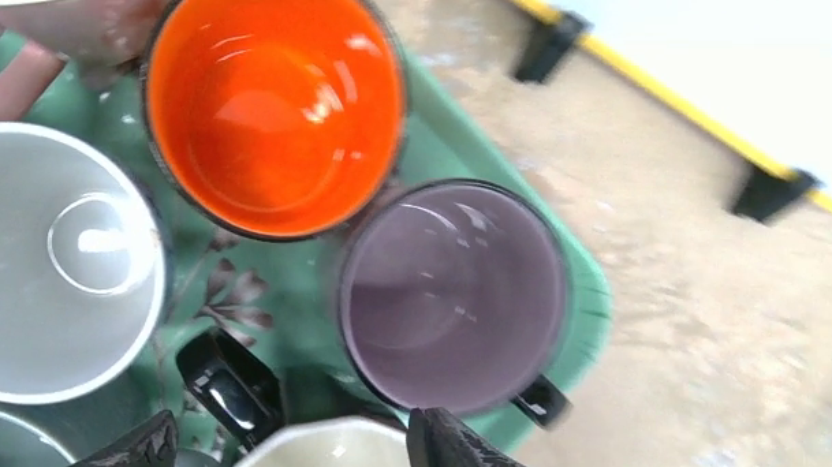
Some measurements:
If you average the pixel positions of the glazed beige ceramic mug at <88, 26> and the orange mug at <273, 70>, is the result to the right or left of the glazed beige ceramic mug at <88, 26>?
right
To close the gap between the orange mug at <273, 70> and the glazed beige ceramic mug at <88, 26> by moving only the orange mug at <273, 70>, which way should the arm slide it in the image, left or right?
left
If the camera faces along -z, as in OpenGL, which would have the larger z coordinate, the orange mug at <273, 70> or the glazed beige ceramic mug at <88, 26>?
the glazed beige ceramic mug
